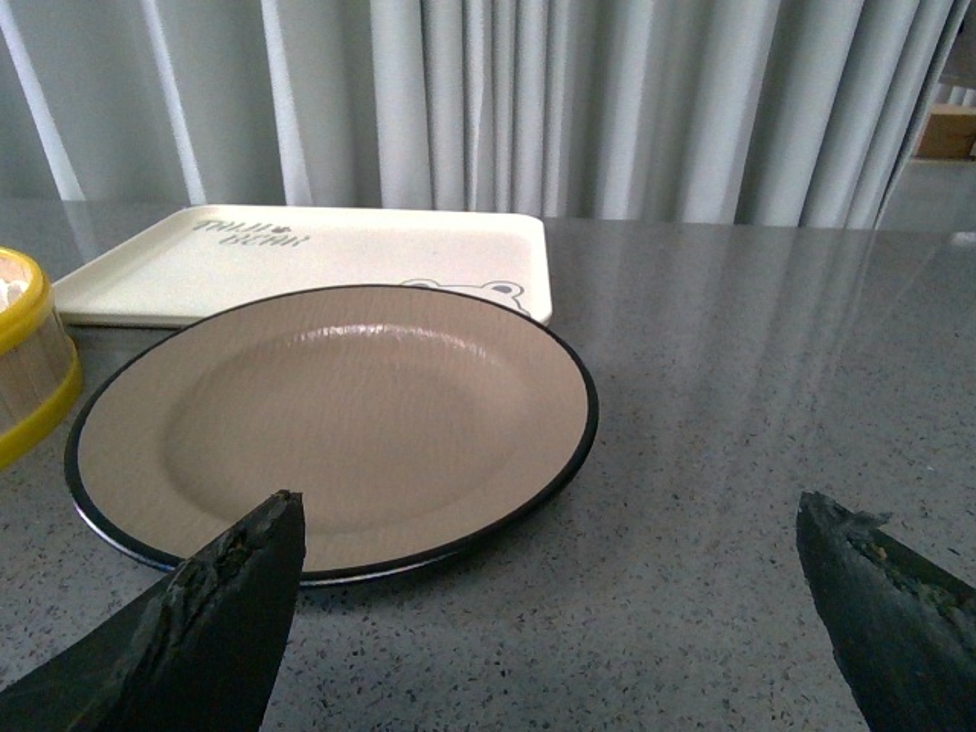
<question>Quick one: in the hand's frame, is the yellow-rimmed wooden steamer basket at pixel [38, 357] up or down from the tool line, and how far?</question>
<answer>For the arm to point straight at the yellow-rimmed wooden steamer basket at pixel [38, 357], its up/down shift in the tool frame is 8.2 centimeters down.</answer>
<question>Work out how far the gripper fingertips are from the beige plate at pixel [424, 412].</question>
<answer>Around 21.4 centimeters to the beige plate at pixel [424, 412].</answer>
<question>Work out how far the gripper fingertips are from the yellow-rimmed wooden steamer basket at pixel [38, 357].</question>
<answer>Around 33.0 centimeters to the yellow-rimmed wooden steamer basket at pixel [38, 357].</answer>
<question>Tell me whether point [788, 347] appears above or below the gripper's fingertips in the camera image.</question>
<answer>Point [788, 347] appears above the gripper's fingertips in the camera image.</answer>
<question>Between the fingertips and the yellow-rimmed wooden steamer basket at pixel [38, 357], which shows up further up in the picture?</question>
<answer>The yellow-rimmed wooden steamer basket at pixel [38, 357] is further up in the picture.</answer>
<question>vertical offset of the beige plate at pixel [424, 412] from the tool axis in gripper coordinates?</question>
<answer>The up/down move of the end effector in its own frame that lines it up with the beige plate at pixel [424, 412] is 10.3 centimeters down.</answer>
